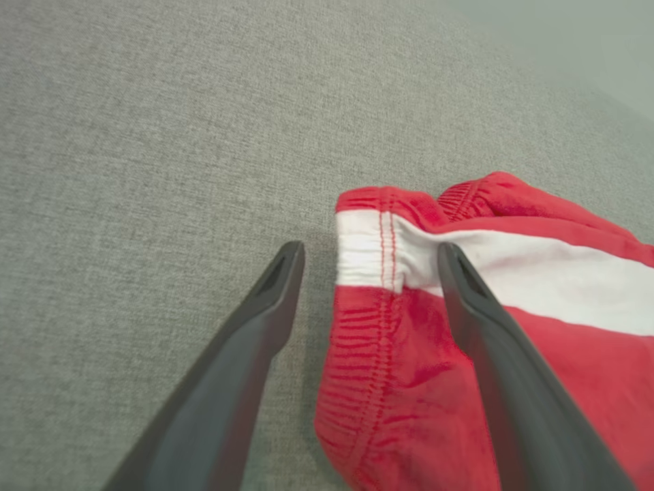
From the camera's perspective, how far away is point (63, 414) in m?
0.106

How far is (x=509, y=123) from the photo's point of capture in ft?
0.765

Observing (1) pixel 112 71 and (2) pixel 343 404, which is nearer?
(2) pixel 343 404

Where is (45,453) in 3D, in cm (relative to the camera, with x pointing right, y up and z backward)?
(-8.2, -6.1, -10.2)

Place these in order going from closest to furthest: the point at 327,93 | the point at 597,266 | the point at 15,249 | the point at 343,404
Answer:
1. the point at 343,404
2. the point at 15,249
3. the point at 597,266
4. the point at 327,93

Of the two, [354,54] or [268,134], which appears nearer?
[268,134]

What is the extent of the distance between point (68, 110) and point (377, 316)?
0.145 meters

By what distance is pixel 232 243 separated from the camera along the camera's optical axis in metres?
0.137

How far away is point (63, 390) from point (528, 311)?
16.2cm

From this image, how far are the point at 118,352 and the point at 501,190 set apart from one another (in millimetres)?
168

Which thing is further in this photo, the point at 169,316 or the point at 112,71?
the point at 112,71

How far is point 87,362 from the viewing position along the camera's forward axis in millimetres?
111

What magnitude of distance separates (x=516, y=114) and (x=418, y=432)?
24.8 centimetres

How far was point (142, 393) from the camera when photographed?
0.113 m

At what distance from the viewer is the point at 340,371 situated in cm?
9.2

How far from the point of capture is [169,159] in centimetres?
14.2

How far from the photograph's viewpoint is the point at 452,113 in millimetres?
214

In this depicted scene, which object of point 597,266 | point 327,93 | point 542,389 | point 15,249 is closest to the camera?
point 542,389

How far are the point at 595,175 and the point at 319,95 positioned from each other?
0.234m

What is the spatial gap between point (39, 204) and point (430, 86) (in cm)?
21.8

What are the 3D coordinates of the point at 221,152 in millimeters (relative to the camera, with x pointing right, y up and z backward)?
(-46, 41, -150)

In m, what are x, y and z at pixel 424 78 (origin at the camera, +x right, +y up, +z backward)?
(0.067, 0.116, -0.221)

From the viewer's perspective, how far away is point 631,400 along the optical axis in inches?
4.54
